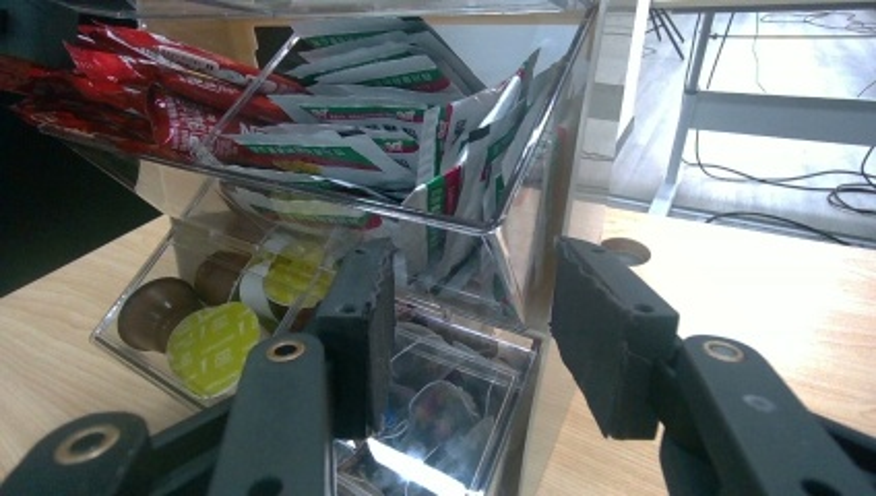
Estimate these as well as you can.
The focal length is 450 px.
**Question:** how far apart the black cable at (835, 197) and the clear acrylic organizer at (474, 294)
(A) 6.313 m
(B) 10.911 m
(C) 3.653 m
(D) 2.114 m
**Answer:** (D) 2.114 m

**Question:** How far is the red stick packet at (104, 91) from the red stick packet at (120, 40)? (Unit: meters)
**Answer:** 0.022 m.

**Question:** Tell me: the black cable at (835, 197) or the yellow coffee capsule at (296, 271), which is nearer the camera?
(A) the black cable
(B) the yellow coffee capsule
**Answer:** (B) the yellow coffee capsule

